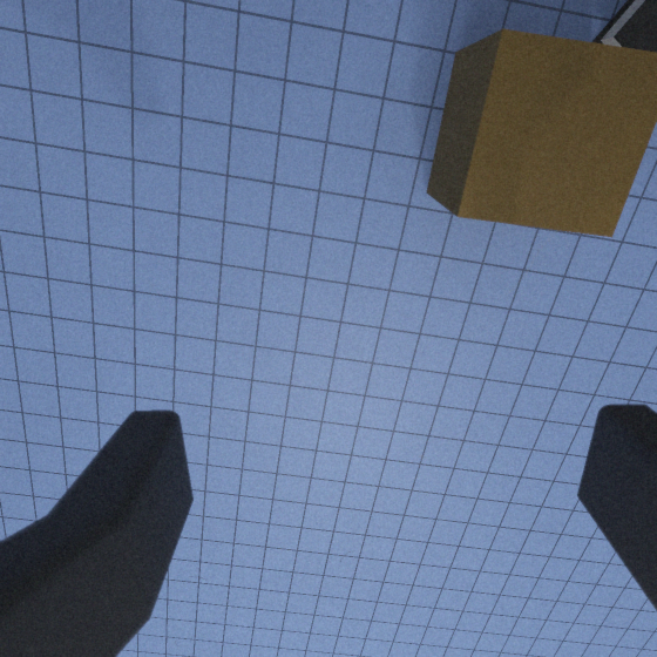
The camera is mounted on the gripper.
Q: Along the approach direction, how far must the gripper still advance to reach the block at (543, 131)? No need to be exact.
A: Approx. 5 cm.
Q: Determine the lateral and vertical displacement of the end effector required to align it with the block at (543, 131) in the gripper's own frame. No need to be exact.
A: 4 cm to the right and 6 cm up.
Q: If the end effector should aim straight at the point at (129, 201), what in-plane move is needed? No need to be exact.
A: 8 cm to the left and 3 cm up.
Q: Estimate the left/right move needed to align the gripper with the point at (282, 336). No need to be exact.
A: 3 cm to the left.
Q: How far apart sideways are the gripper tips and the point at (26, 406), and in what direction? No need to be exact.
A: 14 cm to the left.
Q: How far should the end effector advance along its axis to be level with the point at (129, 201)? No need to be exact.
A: Approx. 10 cm.
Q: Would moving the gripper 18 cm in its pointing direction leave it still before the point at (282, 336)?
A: No.
